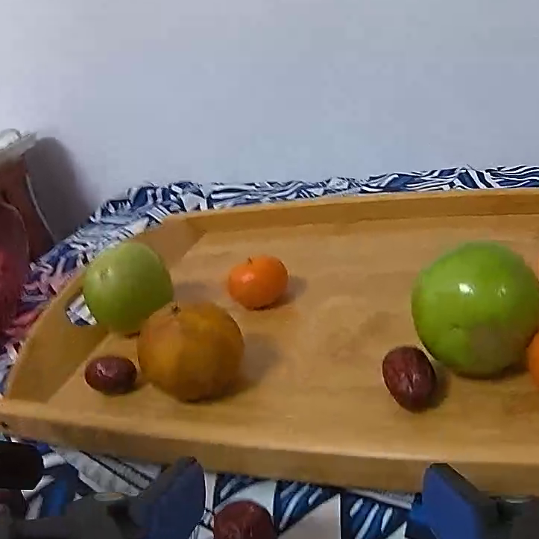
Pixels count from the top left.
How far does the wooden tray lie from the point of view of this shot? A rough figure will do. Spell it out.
Twenty-five centimetres
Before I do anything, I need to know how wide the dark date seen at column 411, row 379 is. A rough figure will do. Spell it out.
Two centimetres
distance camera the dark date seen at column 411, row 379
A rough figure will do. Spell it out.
Twenty-three centimetres
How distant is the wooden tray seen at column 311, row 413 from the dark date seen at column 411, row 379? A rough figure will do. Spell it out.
Five centimetres
